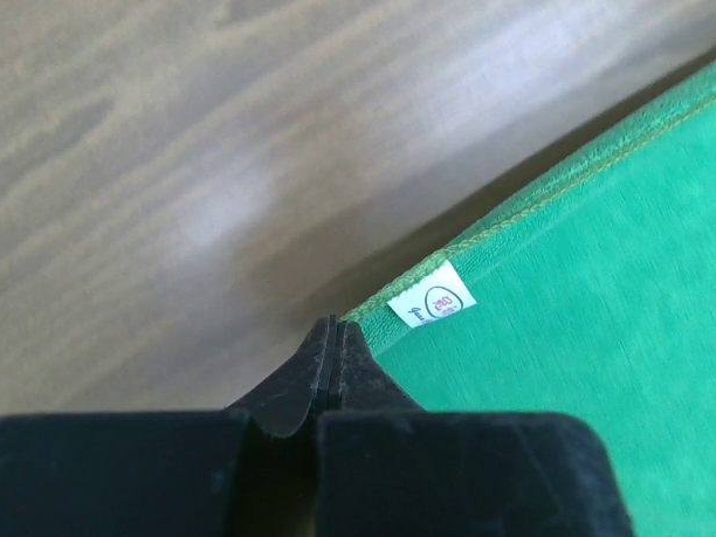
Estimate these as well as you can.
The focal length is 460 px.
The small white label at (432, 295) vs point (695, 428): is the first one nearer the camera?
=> Yes.
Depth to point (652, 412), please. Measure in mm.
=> Depth: 224 millimetres.
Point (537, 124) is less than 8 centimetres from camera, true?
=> No.
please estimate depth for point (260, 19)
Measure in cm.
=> Roughly 17.1 centimetres from the viewpoint.
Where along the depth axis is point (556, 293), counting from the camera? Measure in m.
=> Maybe 0.206 metres.
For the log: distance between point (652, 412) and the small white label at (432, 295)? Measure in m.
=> Roughly 0.153 metres.
